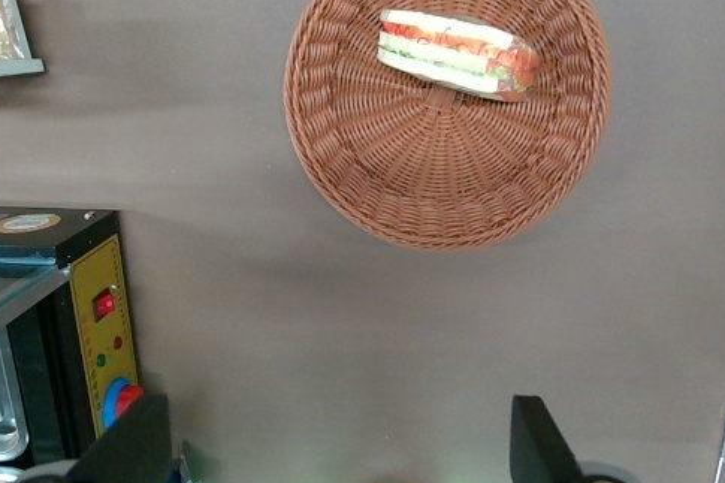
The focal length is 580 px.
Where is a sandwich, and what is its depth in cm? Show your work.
Location: (458, 54)
Endpoints: (446, 85), (464, 21)
Size in the image = √((464 − 446)² + (85 − 21)²) = 66 px
Real size ≈ 5.2 cm
Depth = focal length × real size / size in the image = 580 × 5.2 / 66 = 45.7 cm
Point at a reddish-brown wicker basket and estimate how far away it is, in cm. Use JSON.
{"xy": [444, 172], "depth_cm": 58.5}
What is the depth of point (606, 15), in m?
0.547
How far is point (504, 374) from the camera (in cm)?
66.9
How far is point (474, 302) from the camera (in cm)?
64.3
